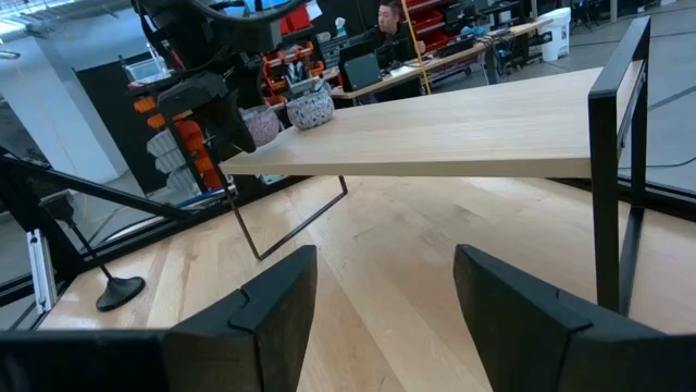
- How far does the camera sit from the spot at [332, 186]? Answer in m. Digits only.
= 0.679
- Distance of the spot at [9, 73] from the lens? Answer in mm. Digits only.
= 3585
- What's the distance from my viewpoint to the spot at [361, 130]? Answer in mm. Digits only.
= 379
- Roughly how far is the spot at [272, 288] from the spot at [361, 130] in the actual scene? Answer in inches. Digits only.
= 12.6
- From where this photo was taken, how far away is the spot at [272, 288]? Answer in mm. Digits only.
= 74
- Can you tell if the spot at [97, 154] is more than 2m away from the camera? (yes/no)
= yes
